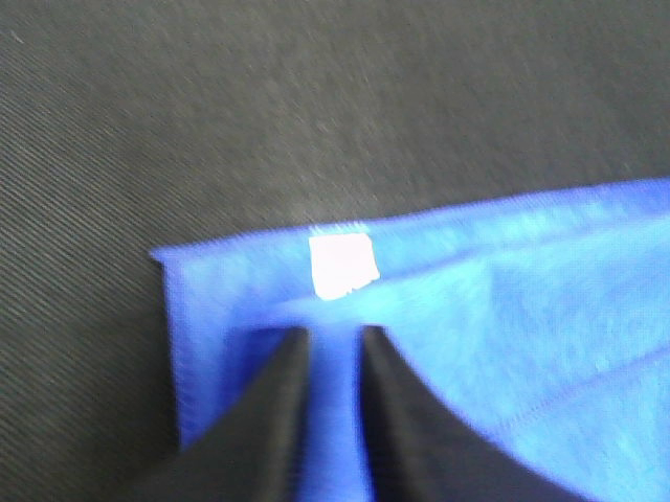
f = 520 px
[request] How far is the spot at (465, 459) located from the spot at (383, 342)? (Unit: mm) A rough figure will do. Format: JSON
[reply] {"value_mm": 40}
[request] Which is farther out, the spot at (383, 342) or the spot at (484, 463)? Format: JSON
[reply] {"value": "spot at (383, 342)"}
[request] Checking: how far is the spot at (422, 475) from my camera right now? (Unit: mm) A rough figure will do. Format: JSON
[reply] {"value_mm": 64}
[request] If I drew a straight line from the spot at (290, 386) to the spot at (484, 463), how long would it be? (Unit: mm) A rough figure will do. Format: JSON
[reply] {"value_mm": 35}
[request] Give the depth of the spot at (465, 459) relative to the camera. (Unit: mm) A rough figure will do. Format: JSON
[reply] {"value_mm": 68}
